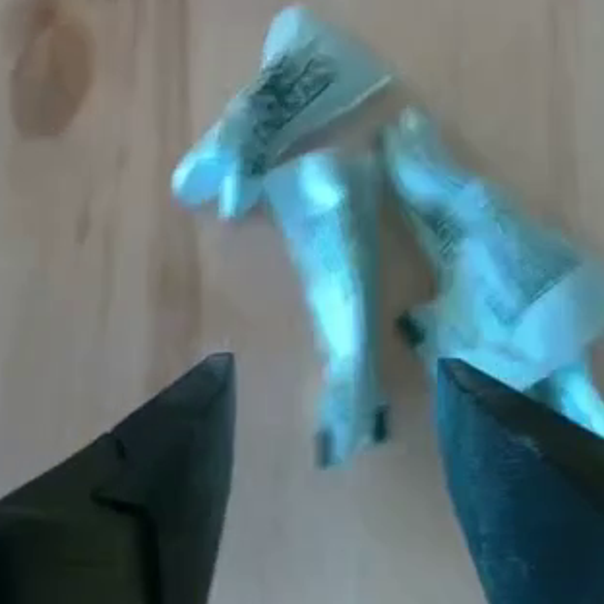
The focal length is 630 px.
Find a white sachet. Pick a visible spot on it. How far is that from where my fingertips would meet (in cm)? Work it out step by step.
Where the fingertips would meet: pixel (345, 393), depth ≈ 11.0 cm
White sachet: pixel (324, 72), depth ≈ 13.4 cm
Ahead = object depth - fingertip depth = 13.4 - 11.0 = 2.4 cm
Right of the fingertips ≈ -0.2 cm
Down from the fingertips ≈ -6.4 cm
Total distance = √(ahead² + right² + down²) = √(2.4² + (-0.2)² + (-6.4)²) = 6.8 cm
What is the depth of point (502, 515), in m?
0.08
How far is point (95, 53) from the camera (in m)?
0.14
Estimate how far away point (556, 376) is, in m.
0.12
